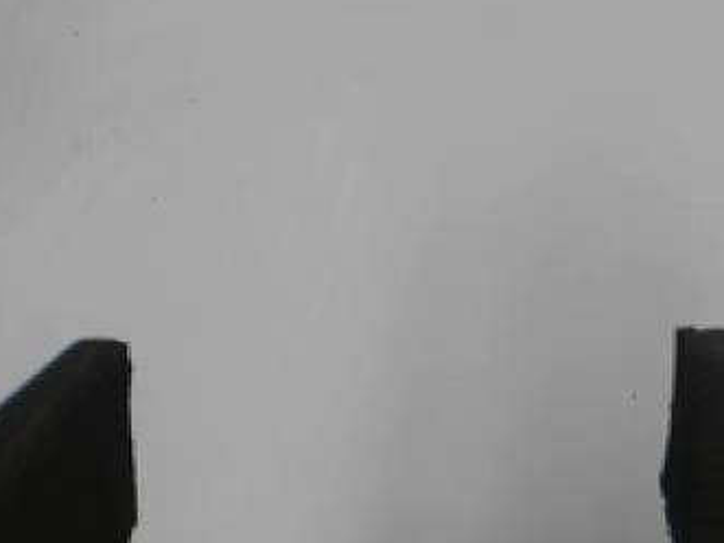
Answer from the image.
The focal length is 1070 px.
Looking at this photo, what's the depth of point (228,119)? -> I'd estimate 0.442 m.
Identify whichever of point (357,301) and point (31,399) lies farther from the camera. -> Point (357,301) is further away.
Need depth of point (628,95) from the camera. -> Looks like 0.444 m.
From this vantage point, how far off is point (134,362)? -> Depth: 0.385 m.
i need the depth for point (121,250) -> I'd say 0.409 m.
